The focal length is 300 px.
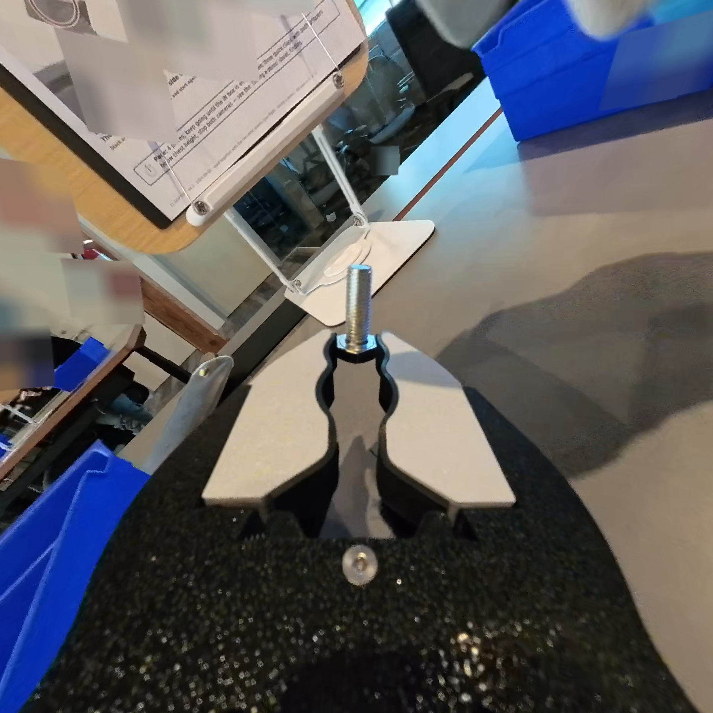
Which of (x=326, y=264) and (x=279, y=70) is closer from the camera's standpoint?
(x=279, y=70)

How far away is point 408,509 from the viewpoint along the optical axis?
0.237 feet

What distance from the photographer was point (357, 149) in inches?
123.99

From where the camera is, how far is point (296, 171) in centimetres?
322.4

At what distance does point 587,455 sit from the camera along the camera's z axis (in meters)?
0.126

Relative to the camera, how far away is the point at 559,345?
0.535 feet

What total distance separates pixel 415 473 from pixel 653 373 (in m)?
0.133

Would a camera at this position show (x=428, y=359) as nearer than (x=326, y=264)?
Yes

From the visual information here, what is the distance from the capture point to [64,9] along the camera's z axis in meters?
0.224

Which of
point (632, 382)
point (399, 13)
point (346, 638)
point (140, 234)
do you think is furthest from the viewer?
point (399, 13)

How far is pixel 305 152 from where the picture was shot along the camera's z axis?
3.216 meters

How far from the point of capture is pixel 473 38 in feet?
0.295

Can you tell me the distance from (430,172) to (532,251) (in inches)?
11.97

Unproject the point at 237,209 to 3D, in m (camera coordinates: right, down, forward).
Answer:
(-1.322, -1.640, 3.332)

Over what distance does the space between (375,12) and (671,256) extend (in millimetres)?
6179

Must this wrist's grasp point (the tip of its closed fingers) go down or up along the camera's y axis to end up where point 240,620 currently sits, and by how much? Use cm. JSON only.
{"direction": "down", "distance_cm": 4.7}

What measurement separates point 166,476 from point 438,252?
0.290m

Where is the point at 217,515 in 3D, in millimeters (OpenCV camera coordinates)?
(-28, 32, 60)

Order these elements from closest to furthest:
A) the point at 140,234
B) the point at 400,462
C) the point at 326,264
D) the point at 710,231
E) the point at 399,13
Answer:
1. the point at 400,462
2. the point at 710,231
3. the point at 140,234
4. the point at 326,264
5. the point at 399,13

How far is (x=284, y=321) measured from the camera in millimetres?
415

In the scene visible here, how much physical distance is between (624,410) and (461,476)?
109 mm

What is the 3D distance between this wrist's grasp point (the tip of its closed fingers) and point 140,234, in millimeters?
264

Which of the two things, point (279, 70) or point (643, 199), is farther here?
point (279, 70)

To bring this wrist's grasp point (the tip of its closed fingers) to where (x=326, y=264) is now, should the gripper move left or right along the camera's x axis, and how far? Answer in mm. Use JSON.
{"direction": "left", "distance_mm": 43}

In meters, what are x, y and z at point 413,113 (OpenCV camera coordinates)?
(0.512, -2.181, 2.684)

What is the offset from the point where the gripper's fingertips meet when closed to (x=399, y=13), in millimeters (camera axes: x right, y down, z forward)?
(165, -1313, 1008)

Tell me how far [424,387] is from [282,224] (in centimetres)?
404.3
